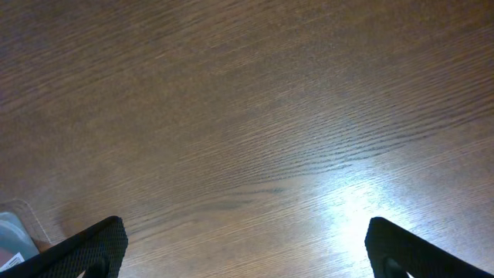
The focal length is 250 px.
lateral move to align with the white label at x=18, y=255: Left by 24.6 centimeters.
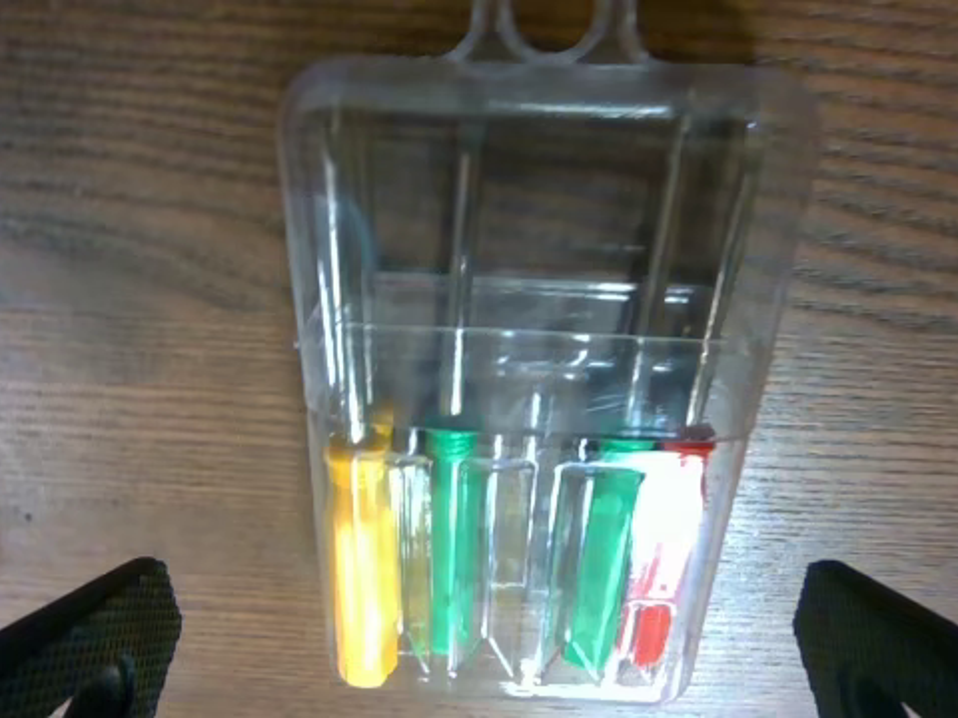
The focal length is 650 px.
lateral move to align with the container at x=543, y=200: Right by 1.0 centimeters.
